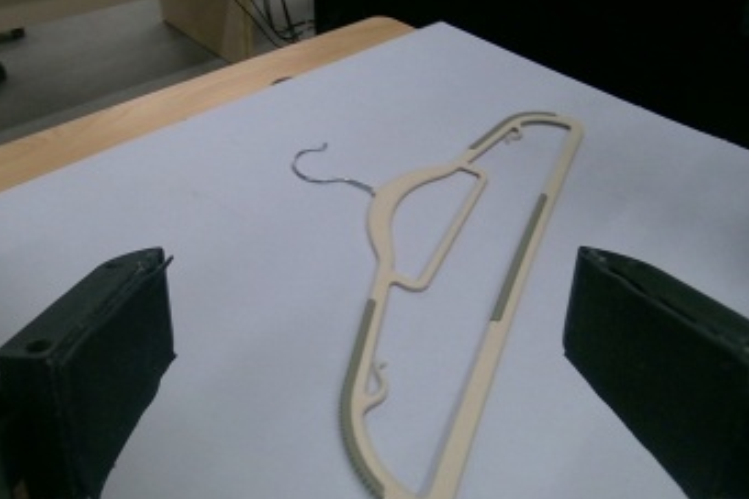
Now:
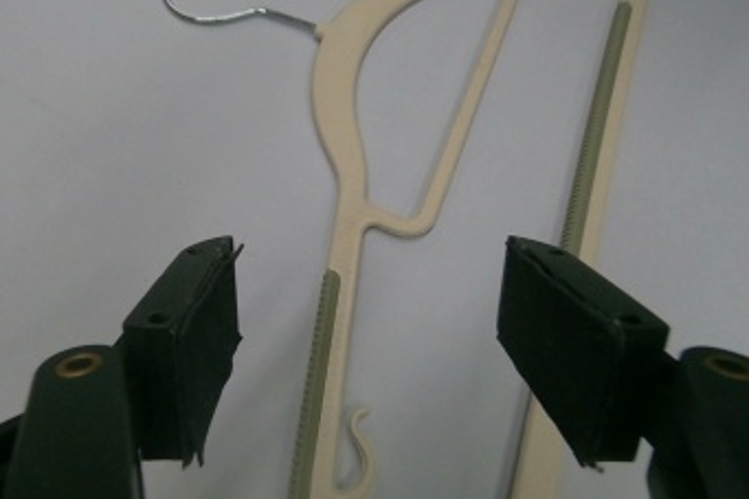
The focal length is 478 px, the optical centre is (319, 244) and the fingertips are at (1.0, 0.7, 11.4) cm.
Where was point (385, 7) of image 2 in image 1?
[411, 183]
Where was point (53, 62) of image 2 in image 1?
[234, 190]
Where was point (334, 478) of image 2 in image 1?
[365, 389]
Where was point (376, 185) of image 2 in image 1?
[399, 264]
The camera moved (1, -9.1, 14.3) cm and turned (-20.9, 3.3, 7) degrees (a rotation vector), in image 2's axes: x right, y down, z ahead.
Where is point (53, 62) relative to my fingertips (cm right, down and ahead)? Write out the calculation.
Same point in image 1: (234, 190)
Lens distortion: small
Without the rotation = (234, 190) rotated by (20.9, -3.3, -7) degrees = (175, 10)
Disparity in x = 175 - 53 = 122 px
Pixels from centre = 175 - 319 = -144 px
Depth = (focal length * move right - pixels from centre * move ahead) / disparity = (478 * 1 - (-144) * 14.3) / 122 = (478 - (-2059.2)) / 122 = 2537.2 / 122 = 20.8 cm
Right of the camera = (x - centre x) * depth / focal length = (53 - 319) * 20.8 / 478 = -11.6 cm
Down from the camera = (y - centre y) * depth / focal length = (62 - 244) * 20.8 / 478 = -7.9 cm
Offset = (right, down, depth) - fingertips = (-11.6, -7.9, 20.8) - (1.0, 0.7, 11.4) = (-12.6, -8.6, 9.4) cm
Is that point where the fingertips would close? no
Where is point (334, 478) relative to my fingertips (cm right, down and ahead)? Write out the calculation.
Same point in image 1: (365, 389)
Lens distortion: small
Without the rotation = (365, 389) rotated by (20.9, -3.3, -7) degrees = (342, 206)
Disparity in y = 206 - 478 = -272 px
Pixels from centre = 206 - 244 = -38 px
Depth = (focal length * move down - pixels from centre * move ahead) / disparity = (478 * (-9.1) - (-38) * 14.3) / (-272) = (-4349.8 - (-543.4)) / (-272) = -3806.4 / (-272) = 14.0 cm
Right of the camera = (x - centre x) * depth / focal length = (334 - 319) * 14.0 / 478 = 0.4 cm
Down from the camera = (y - centre y) * depth / focal length = (478 - 244) * 14.0 / 478 = 6.9 cm
Offset = (right, down, depth) - fingertips = (0.4, 6.9, 14.0) - (1.0, 0.7, 11.4) = (-0.6, 6.2, 2.6) cm
Is that point where the fingertips would close? no
